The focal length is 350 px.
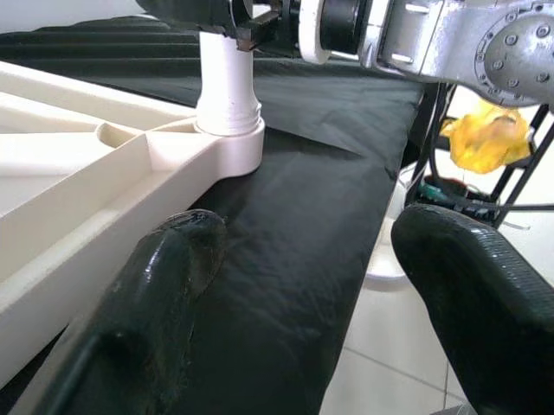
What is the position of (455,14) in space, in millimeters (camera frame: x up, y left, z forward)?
(99, -90, 177)

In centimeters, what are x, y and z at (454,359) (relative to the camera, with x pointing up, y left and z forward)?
(-3.2, -3.6, 7.3)

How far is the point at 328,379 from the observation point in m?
0.17

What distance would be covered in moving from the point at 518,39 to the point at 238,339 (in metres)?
0.21

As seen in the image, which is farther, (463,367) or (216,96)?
(216,96)

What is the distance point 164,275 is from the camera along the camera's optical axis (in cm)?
6.6

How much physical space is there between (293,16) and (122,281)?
189mm

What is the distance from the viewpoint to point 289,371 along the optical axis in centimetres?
16.7

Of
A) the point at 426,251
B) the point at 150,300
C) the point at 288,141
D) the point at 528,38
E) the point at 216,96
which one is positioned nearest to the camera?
the point at 150,300

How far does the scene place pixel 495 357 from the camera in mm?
62

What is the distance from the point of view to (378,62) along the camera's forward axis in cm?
20.3

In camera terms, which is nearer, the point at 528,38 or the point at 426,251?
the point at 426,251

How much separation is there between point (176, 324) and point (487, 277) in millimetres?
59

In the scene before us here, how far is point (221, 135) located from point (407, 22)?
14.7 cm

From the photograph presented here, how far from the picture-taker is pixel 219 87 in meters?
0.25

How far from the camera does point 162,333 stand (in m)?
0.06

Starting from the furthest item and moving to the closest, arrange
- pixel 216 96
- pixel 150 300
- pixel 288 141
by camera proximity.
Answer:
pixel 288 141, pixel 216 96, pixel 150 300

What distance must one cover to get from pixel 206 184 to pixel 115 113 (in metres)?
0.11

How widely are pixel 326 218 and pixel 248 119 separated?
9.6 centimetres

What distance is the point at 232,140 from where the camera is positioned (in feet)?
0.89

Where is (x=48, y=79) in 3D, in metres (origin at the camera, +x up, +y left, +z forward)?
(0.117, 0.211, 0.315)

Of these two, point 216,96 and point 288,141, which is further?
point 288,141

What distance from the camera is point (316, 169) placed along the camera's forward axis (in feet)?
1.03
